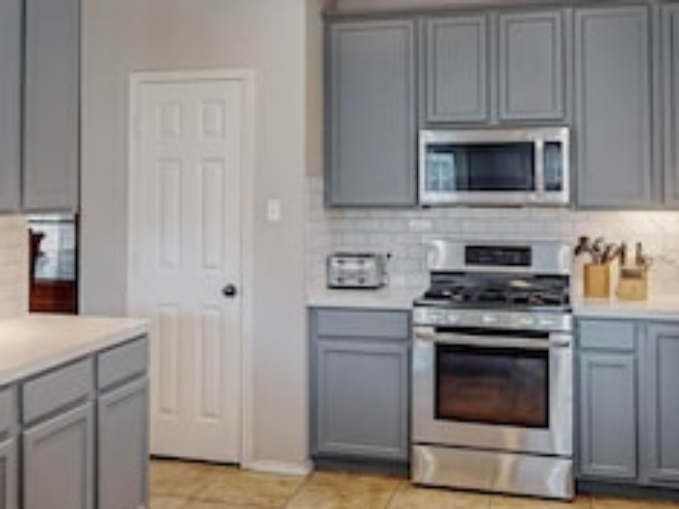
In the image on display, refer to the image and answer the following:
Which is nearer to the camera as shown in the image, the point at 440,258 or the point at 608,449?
the point at 608,449

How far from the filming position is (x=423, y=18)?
3914 mm

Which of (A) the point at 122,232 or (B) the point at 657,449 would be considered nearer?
(B) the point at 657,449

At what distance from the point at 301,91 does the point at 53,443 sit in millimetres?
1953

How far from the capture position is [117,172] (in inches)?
177

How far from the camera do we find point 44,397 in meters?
2.92

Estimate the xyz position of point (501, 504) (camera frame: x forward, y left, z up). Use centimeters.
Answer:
(355, -79, -115)

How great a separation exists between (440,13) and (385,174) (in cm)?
92

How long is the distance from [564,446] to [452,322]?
79cm

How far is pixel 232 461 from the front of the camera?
170 inches

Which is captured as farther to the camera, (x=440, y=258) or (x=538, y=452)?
(x=440, y=258)

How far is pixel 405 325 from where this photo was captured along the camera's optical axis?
12.6ft

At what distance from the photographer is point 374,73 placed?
13.4ft

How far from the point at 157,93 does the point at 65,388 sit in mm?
1902

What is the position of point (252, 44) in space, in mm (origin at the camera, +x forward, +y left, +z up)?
(4088, 415, 1123)

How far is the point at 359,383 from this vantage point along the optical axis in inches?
157

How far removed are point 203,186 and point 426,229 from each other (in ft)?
3.97

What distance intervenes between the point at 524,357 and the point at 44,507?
6.34 ft

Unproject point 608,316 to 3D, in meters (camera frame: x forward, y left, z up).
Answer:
(3.36, -1.27, -0.30)

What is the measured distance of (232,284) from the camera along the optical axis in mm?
4241

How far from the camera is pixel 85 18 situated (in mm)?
4482
